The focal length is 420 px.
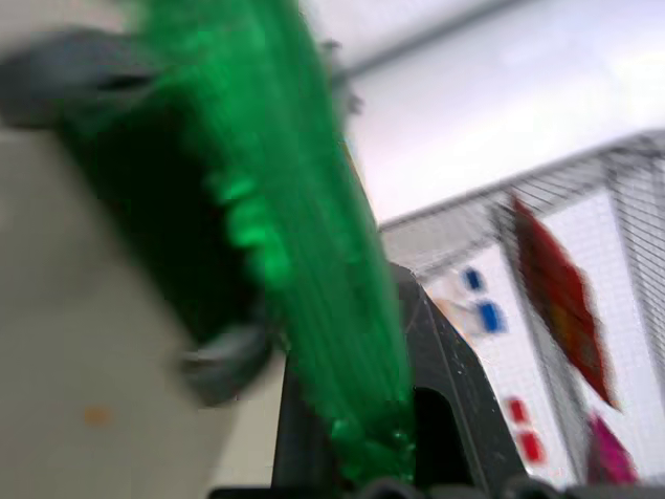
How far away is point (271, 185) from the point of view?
2.50 inches

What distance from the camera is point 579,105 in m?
0.509

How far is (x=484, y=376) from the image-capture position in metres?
0.071

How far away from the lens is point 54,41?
0.112 meters

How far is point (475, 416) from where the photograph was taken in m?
0.062

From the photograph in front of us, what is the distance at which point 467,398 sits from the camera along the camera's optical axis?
0.208 feet

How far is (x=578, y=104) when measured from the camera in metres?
0.510

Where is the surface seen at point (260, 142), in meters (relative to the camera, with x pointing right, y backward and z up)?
(-0.011, -0.062, 0.016)

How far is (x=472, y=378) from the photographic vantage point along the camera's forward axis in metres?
0.068

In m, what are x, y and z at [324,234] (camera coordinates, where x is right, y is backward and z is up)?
(-0.001, -0.066, 0.002)

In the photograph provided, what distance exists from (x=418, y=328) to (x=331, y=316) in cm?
1.7

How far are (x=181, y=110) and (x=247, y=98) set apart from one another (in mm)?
11

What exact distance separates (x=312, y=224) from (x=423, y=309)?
2.8 cm

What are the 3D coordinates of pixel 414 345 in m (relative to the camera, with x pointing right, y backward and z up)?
(0.014, -0.070, -0.016)

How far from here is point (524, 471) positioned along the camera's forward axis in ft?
0.197
